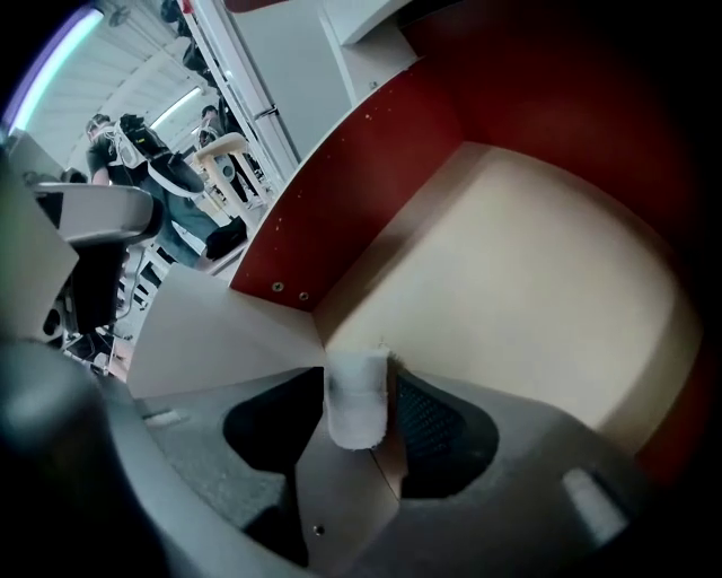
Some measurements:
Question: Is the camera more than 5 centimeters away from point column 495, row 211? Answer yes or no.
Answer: yes

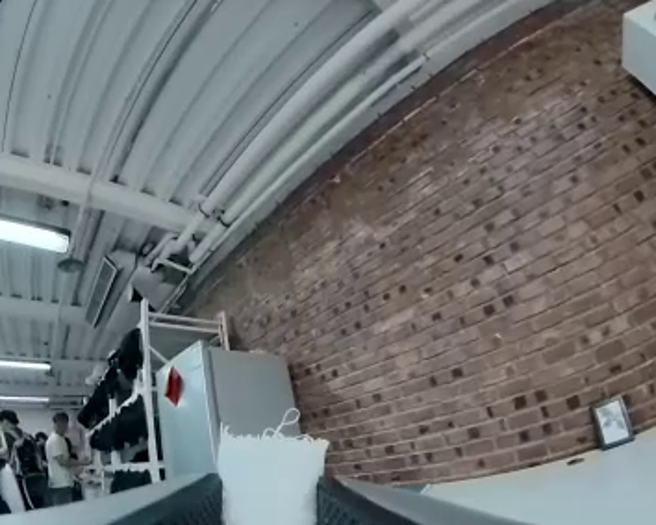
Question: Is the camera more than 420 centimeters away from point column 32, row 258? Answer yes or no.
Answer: no

